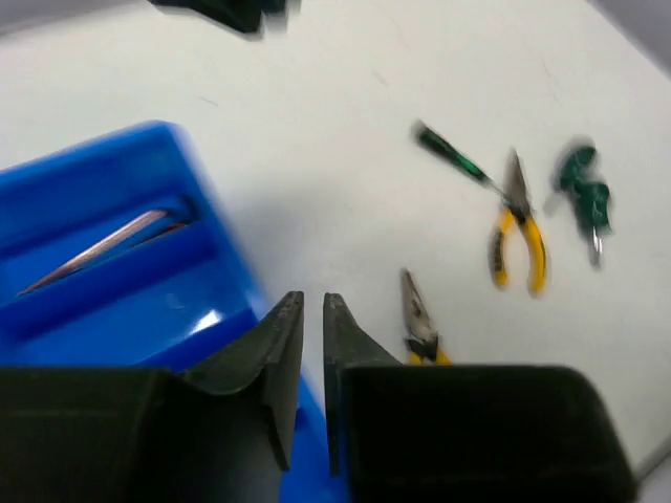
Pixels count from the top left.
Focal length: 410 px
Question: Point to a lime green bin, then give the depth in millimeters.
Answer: Not in frame.

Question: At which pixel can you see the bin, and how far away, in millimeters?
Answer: (63, 178), 323 millimeters

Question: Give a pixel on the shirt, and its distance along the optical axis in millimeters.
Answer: Not in frame.

